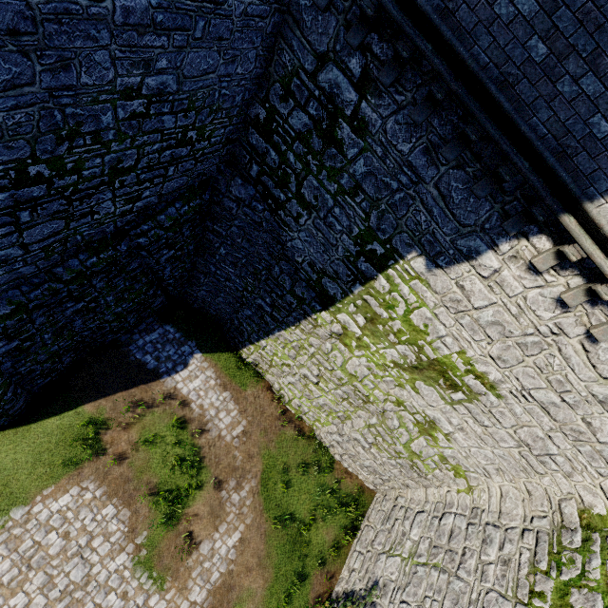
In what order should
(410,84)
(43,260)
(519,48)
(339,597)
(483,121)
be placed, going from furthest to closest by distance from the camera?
(339,597)
(43,260)
(410,84)
(483,121)
(519,48)

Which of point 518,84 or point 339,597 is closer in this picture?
point 518,84

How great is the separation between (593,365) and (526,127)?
5626 millimetres

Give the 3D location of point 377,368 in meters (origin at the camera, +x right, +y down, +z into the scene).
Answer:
(2.79, 2.43, 11.50)

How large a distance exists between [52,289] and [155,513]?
8796mm

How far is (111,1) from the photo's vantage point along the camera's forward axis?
427 centimetres

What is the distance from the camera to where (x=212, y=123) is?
314 inches

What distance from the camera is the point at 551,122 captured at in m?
4.91

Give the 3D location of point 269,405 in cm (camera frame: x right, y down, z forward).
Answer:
(-166, 484, 1455)

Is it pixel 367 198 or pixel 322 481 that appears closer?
pixel 367 198

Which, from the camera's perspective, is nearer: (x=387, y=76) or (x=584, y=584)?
(x=387, y=76)

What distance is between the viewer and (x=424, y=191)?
23.3 feet

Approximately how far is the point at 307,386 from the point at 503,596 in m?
8.87

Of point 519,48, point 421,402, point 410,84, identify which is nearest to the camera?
point 519,48

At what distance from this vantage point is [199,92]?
6.80 meters

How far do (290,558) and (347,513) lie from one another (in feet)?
10.4

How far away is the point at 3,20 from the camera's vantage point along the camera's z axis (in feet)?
12.0

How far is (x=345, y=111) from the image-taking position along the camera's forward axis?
7133 millimetres

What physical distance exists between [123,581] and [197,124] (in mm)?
14423

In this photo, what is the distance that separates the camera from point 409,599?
1043cm

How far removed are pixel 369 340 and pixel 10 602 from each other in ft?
44.0

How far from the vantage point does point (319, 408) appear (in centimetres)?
1422

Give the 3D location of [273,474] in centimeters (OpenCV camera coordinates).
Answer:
(-137, 758, 1351)
